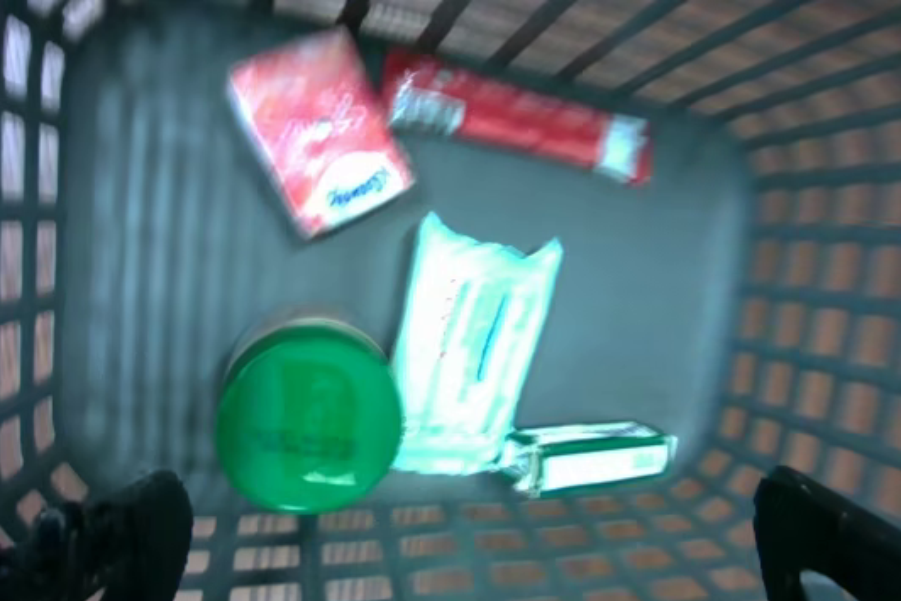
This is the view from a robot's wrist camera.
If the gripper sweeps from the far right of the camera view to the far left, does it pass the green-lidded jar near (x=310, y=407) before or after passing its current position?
After.
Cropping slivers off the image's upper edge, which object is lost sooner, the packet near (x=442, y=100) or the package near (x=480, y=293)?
The packet.
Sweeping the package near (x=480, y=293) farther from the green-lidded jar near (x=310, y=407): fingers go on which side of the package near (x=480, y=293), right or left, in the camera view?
Left.
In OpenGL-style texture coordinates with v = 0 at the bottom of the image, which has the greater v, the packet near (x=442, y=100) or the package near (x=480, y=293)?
The packet.
